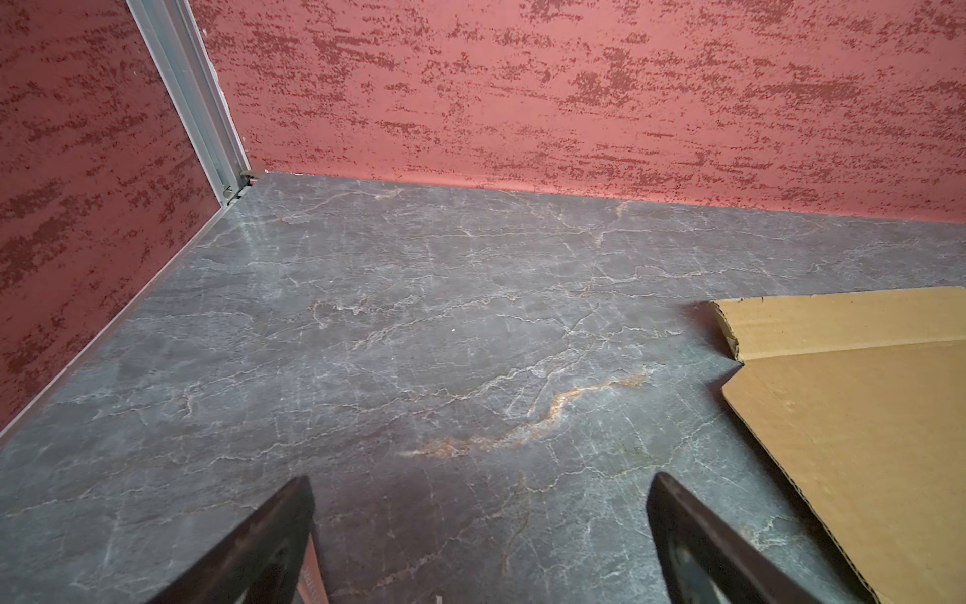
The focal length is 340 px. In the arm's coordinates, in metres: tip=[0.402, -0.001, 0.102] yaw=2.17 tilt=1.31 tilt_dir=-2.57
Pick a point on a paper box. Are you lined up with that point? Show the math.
Paper box: pixel (862, 429)
Spot straight below the gripper: (463, 574)
Gap right in the image ≈ 0.263 m
Gap up in the image ≈ 0.075 m
Image right, in the arm's axes = (cos(yaw), sin(yaw)) = (cos(2.17), sin(2.17)) = (-0.564, 0.826)
Image up, in the arm's axes = (-sin(yaw), cos(yaw)) = (-0.826, -0.564)
Move = gap right × image right + gap up × image up = 0.263 × (-0.564, 0.826) + 0.075 × (-0.826, -0.564) = (-0.210, 0.175) m
Goal = tip + move = (0.402, -0.001) + (-0.210, 0.175) = (0.192, 0.174) m
Distance to move = √((-0.210)² + 0.175²) = 0.273 m
Lined up (within 0.02 m)? 0.273 ≥ 0.02, so no
